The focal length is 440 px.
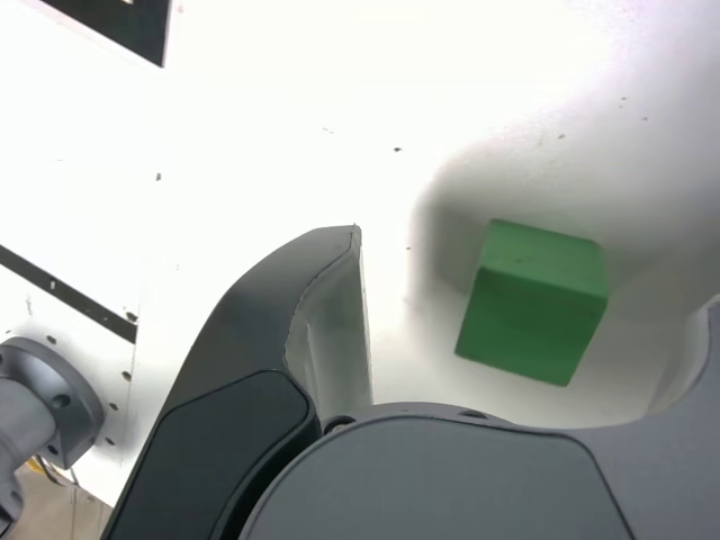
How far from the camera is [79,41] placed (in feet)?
0.642

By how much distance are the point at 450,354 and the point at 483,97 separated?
117 millimetres

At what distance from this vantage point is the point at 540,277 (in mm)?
137

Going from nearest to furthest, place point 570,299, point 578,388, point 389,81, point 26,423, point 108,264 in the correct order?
1. point 570,299
2. point 389,81
3. point 578,388
4. point 108,264
5. point 26,423

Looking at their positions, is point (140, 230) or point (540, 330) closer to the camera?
point (540, 330)

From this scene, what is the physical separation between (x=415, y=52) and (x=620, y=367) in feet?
0.494

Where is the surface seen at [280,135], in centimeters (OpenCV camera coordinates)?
(-3.2, -5.7, 18.5)

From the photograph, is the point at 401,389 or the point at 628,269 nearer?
the point at 628,269

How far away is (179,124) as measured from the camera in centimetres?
19.9

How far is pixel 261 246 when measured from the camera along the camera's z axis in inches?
8.56

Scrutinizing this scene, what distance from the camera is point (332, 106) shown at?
0.171m

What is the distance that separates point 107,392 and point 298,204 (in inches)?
10.07

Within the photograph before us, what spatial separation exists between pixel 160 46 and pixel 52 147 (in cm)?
10.0

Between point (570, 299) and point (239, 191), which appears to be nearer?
point (570, 299)

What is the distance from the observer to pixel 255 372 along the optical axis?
0.243 feet

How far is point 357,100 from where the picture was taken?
0.167 m

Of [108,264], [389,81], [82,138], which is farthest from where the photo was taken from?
[108,264]

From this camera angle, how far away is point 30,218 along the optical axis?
27.1 cm

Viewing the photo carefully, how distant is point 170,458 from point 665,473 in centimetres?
6.5

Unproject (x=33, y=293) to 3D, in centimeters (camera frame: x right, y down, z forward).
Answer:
(-23.1, 1.6, 31.1)

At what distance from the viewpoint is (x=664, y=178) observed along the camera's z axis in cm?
14.4

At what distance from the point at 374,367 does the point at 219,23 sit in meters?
0.171

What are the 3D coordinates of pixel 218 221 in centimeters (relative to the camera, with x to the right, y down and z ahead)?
(-6.9, -2.5, 21.9)
